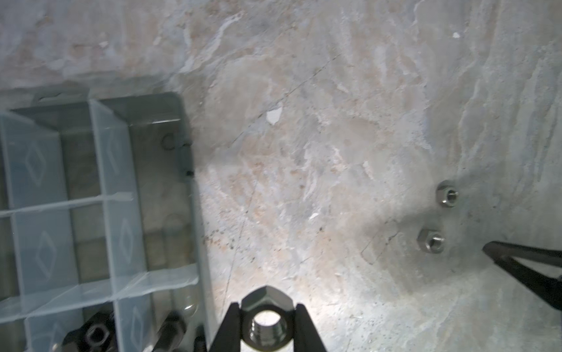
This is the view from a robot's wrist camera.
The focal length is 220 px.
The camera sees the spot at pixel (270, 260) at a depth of 0.237 metres.
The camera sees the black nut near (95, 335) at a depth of 0.184 metres.
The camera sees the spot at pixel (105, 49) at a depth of 0.223 metres.
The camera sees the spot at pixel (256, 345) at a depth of 0.086 metres.
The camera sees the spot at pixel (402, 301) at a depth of 0.260 metres.
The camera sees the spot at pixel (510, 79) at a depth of 0.306 metres.
